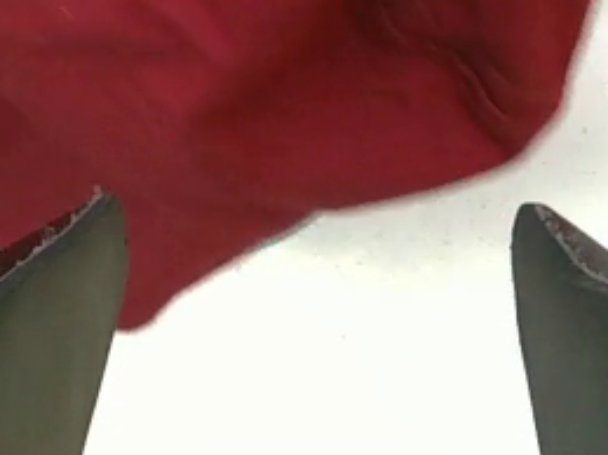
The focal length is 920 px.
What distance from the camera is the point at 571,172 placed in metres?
0.414

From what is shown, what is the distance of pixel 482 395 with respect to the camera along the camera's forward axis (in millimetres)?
445

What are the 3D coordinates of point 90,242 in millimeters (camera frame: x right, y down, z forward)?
(-30, 2, 134)

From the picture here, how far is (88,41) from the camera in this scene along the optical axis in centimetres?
14.9

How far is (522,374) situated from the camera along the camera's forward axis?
0.435 m

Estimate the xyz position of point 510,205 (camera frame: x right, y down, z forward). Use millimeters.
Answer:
(97, -11, 428)

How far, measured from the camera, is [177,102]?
157mm

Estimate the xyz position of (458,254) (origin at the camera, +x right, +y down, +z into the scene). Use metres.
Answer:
(0.075, 0.012, 0.442)

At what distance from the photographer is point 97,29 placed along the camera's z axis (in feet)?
0.483

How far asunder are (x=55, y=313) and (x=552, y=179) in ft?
1.094

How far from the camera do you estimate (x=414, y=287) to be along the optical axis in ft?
1.493

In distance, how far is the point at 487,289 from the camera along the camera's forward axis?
0.438 m

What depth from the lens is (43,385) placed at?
117 mm

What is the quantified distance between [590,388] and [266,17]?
0.078 metres
